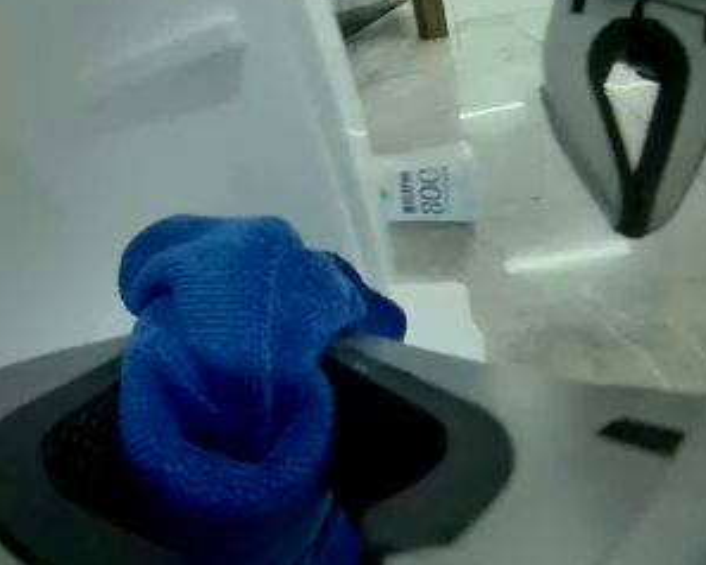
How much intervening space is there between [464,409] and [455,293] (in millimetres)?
137

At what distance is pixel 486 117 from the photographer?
41.2 cm

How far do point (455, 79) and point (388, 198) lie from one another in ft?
1.108

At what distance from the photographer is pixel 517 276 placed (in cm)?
26.8

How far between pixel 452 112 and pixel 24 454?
0.492 meters

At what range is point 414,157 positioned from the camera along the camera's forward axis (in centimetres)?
27.8

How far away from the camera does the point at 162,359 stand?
0.251 feet

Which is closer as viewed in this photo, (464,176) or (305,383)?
(305,383)

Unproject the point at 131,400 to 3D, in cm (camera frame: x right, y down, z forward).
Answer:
(-4.6, 2.9, 7.3)

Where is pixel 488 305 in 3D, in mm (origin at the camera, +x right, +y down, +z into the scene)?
(91, 17, 259)

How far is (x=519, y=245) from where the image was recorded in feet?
0.936

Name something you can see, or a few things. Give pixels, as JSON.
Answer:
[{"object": "blue cloth", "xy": [241, 381]}]

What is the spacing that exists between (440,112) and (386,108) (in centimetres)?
8.1

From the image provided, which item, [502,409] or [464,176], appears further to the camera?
[464,176]

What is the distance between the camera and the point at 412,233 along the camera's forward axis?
0.311 m

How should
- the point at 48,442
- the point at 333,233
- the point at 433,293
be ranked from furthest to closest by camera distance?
the point at 433,293
the point at 333,233
the point at 48,442

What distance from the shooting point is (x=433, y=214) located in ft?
0.989

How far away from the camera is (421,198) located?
0.957 feet
